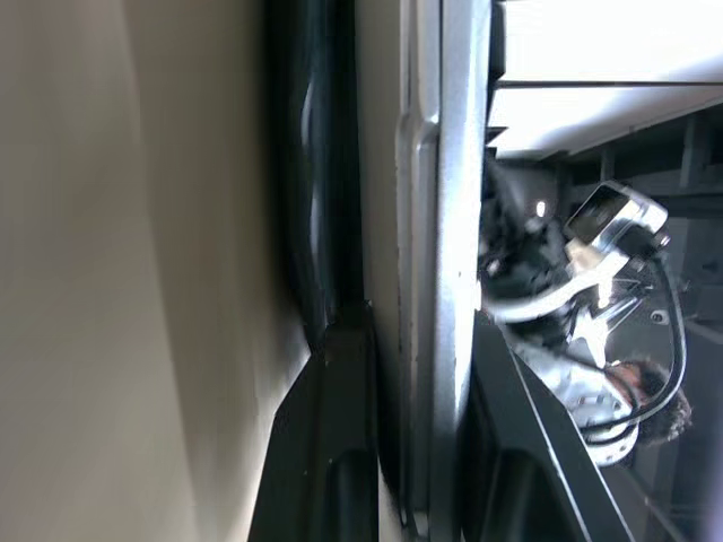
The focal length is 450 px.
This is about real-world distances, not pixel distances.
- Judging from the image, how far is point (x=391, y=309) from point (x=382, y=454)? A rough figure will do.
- 3 centimetres
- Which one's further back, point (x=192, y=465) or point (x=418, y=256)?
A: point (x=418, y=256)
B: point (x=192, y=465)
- B
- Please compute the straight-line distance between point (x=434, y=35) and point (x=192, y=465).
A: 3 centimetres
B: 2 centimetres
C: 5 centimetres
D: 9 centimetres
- D
